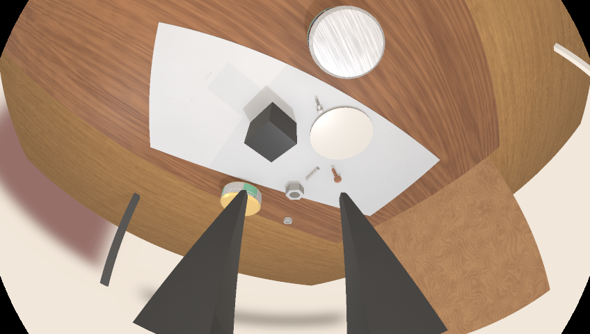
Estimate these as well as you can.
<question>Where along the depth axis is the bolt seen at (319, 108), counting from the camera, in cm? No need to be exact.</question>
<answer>26 cm, roughly.</answer>
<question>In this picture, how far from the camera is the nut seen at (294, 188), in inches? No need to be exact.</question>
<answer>It's roughly 15 in from the lens.</answer>
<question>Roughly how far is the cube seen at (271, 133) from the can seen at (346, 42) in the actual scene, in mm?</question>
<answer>Just about 137 mm.</answer>
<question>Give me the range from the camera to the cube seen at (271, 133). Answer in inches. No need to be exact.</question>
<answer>It's about 9 in away.</answer>
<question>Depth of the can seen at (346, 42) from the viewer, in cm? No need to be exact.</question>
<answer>Approximately 17 cm.</answer>
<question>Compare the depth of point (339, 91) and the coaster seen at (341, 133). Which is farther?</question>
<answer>The coaster seen at (341, 133) is the more distant one.</answer>
